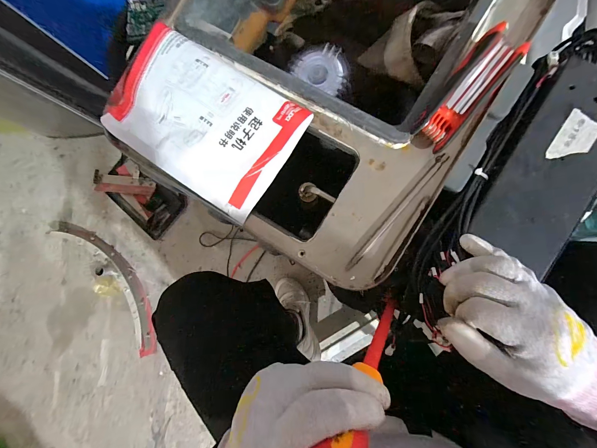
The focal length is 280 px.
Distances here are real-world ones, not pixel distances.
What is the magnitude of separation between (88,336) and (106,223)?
39.5 cm

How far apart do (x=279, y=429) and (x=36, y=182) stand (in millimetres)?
1391

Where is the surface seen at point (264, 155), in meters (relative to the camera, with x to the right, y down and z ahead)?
(-0.034, -0.069, 0.280)

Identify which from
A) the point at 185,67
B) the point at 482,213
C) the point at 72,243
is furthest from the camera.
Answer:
the point at 72,243

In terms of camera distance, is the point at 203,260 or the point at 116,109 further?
the point at 203,260

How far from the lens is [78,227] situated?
0.931 metres

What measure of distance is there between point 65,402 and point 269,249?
1.139 metres

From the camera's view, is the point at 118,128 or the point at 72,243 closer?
the point at 118,128

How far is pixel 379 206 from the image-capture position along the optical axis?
0.286m

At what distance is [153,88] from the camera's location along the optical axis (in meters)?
0.309

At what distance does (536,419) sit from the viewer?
0.360 metres

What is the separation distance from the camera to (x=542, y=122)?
268mm

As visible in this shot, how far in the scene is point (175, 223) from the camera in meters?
0.942

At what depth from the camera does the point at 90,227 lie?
968 millimetres

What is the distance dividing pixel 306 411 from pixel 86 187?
1176 mm

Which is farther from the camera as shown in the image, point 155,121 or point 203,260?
point 203,260

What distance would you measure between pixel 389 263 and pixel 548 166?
6.82 inches

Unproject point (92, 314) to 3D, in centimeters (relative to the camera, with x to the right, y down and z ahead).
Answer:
(-72.4, 31.8, 97.9)

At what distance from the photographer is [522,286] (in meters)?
0.212

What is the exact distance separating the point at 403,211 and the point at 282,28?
1.587 feet

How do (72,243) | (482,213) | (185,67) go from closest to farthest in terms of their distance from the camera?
(482,213)
(185,67)
(72,243)

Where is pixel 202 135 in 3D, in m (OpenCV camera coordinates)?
(-0.096, -0.089, 0.281)

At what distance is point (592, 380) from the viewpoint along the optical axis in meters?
0.195
